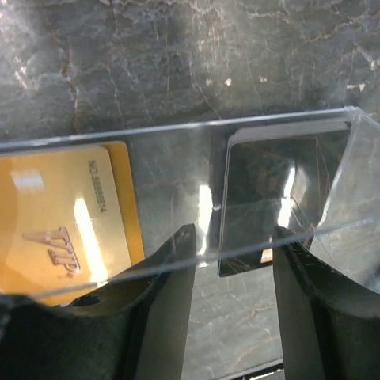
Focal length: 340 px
Q1. 0.4 inches forward along the gripper axis — would that still leave it short of the black credit card near <269, 190>?
A1. Yes.

Q2. How far sideways must you move the gripper to be aligned with the orange-gold credit card near <27, 214>?
A2. Left 3.0 inches.

Q3. Quick one: is the black credit card near <269, 190> leftward of the tool tip?
A3. No.

